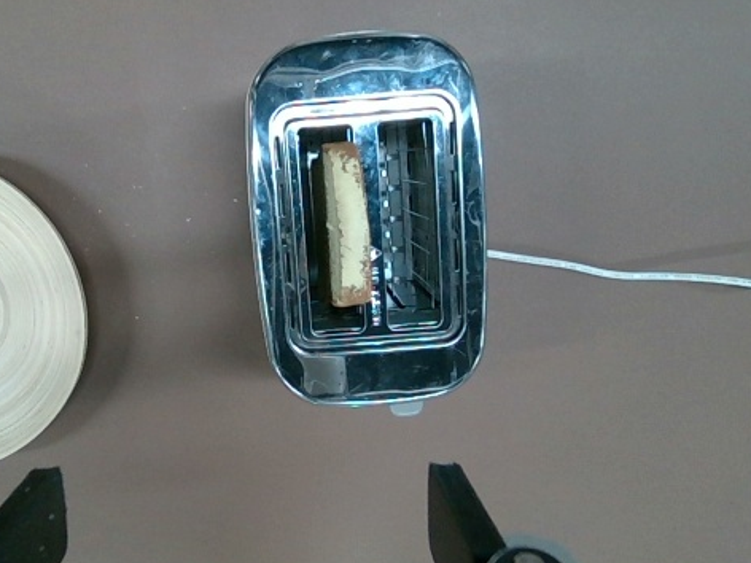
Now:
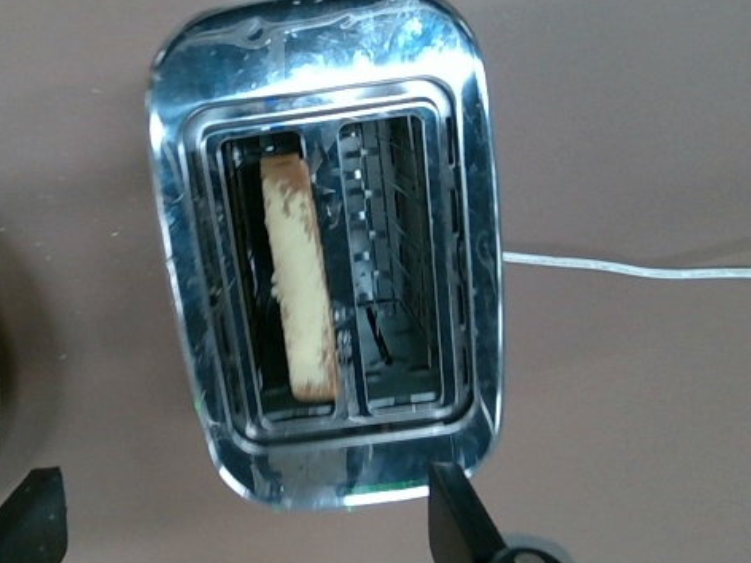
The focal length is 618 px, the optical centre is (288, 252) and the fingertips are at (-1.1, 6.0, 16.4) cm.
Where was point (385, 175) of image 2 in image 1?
[402, 175]
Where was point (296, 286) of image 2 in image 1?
[349, 215]
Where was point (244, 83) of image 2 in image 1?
[317, 91]
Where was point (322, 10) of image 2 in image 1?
[370, 47]
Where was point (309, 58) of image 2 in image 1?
[361, 77]
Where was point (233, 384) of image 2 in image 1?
[291, 304]
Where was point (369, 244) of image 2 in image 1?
[389, 224]
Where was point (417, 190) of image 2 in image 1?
[427, 175]
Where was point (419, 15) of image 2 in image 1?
[433, 53]
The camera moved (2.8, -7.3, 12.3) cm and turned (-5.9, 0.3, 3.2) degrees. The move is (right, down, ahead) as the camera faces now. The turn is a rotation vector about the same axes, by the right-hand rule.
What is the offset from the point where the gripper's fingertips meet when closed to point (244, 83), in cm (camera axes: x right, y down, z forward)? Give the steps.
Same point in image 1: (317, 91)
Lens distortion: small
Corrected for the turn = (317, 91) rotated by (5.9, -0.3, -3.2) degrees = (304, 20)
Parallax in y = 20 − 83 = -63 px
Pixels from centre = 20 − 252 = -232 px
Depth = (focal length × move down − pixels from centre × move ahead) / parallax = (618 × (-7.3) − (-232) × 12.3) / (-63) = (-4511.4 − (-2853.6)) / (-63) = -1657.8 / (-63) = 26.3 cm
Right of the camera = (x − centre x) × depth / focal length = (244 − 288) × 26.3 / 618 = -1.9 cm
Down from the camera = (y − centre y) × depth / focal length = (83 − 252) × 26.3 / 618 = -7.2 cm
Offset = (right, down, depth) − fingertips = (-1.9, -7.2, 26.3) − (-1.1, 6.0, 16.4) = (-0.8, -13.2, 9.9) cm
If I closed now, would that point be between the fingertips? no
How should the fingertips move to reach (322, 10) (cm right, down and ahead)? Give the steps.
Same point in image 1: (370, 47)
Lens distortion: small
Corrected for the turn = (370, 47) rotated by (5.9, -0.3, -3.2) degrees = (356, -31)
Parallax in y = -31 − 10 = -41 px
Pixels from centre = -31 − 252 = -283 px
Depth = (focal length × move down − pixels from centre × move ahead) / parallax = (618 × (-7.3) − (-283) × 12.3) / (-41) = (-4511.4 − (-3480.9)) / (-41) = -1030.5 / (-41) = 25.1 cm
Right of the camera = (x − centre x) × depth / focal length = (322 − 288) × 25.1 / 618 = 1.4 cm
Down from the camera = (y − centre y) × depth / focal length = (10 − 252) × 25.1 / 618 = -9.8 cm
Offset = (right, down, depth) − fingertips = (1.4, -9.8, 25.1) − (-1.1, 6.0, 16.4) = (2.5, -15.8, 8.7) cm
If I closed now, would that point be between the fingertips? no
